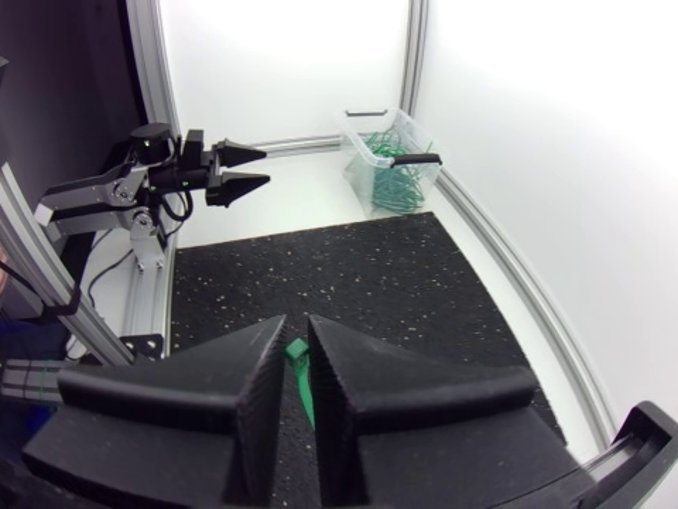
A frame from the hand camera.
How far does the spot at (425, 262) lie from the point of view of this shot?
25.0 in
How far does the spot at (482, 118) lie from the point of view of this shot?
26.2 in
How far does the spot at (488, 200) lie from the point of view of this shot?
28.4 in
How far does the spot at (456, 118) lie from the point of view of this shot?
29.8 in
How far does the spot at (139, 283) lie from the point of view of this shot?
20.0 in
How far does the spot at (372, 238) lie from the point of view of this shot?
26.5 in
